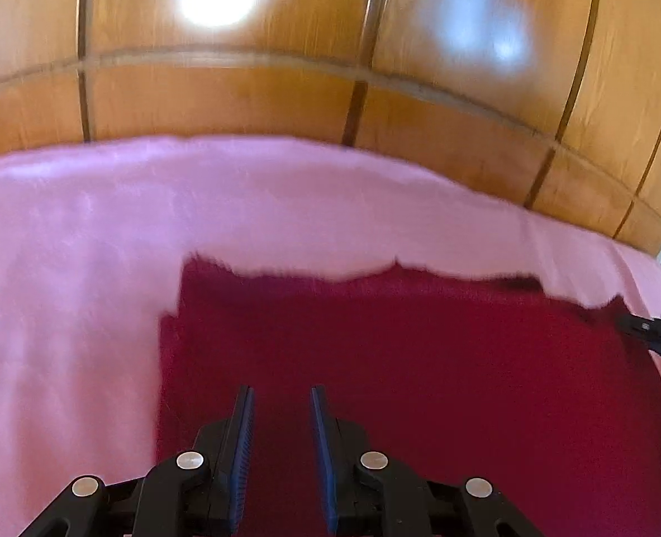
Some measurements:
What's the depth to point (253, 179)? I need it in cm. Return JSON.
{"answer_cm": 34.0}

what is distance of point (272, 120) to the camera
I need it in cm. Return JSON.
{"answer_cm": 43.9}

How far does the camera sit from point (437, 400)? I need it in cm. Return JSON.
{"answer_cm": 16.8}

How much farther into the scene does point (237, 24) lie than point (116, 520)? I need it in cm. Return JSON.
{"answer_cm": 29.8}

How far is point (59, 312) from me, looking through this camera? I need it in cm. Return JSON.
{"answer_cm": 16.1}

